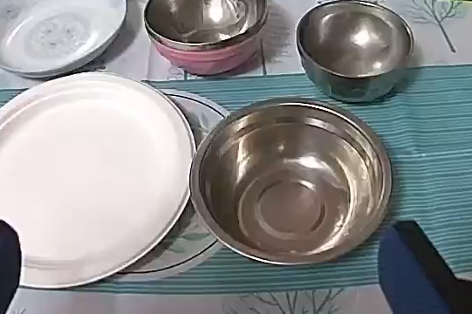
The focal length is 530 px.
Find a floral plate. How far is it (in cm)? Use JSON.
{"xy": [56, 26], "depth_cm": 62.1}
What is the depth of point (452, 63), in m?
0.52
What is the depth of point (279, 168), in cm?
44.3
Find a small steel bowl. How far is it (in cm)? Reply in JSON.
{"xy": [355, 39], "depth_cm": 50.3}
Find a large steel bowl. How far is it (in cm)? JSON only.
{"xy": [291, 179], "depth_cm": 44.0}
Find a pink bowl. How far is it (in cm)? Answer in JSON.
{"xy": [207, 17], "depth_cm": 55.0}
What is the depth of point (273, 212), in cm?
42.1
